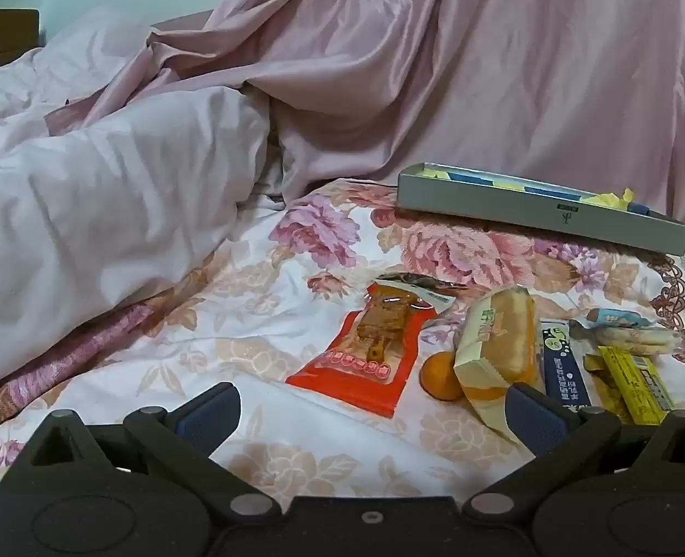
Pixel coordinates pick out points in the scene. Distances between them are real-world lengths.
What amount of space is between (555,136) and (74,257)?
72.9 centimetres

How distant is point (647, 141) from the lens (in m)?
0.612

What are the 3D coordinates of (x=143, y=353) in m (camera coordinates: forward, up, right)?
(0.288, -0.057, -0.155)

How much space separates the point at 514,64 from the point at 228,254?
23.71 inches

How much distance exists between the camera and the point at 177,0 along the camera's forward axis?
30.76 inches

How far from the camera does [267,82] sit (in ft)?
1.501

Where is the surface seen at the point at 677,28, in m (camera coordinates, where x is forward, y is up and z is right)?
(0.511, 0.531, 0.677)

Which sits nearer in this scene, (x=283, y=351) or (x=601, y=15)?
(x=283, y=351)

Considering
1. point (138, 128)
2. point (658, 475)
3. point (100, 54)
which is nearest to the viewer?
point (658, 475)

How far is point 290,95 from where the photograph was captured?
49.1 cm

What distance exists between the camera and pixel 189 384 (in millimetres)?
264

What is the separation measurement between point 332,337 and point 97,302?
7.52 inches

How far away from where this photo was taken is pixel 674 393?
0.878 ft

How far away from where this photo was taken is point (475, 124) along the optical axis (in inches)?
26.97

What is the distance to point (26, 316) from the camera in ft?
0.694

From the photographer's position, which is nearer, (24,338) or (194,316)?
(24,338)

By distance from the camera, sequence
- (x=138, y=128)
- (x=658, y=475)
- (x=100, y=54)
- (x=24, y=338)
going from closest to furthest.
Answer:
1. (x=658, y=475)
2. (x=24, y=338)
3. (x=138, y=128)
4. (x=100, y=54)

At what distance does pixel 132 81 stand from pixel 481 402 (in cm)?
54.7

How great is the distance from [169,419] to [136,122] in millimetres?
313

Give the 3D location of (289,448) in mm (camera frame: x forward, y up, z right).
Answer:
(217, -95, -31)

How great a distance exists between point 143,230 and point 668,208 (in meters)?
0.932

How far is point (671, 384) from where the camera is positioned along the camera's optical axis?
0.279m

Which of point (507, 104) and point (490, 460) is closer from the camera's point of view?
point (490, 460)
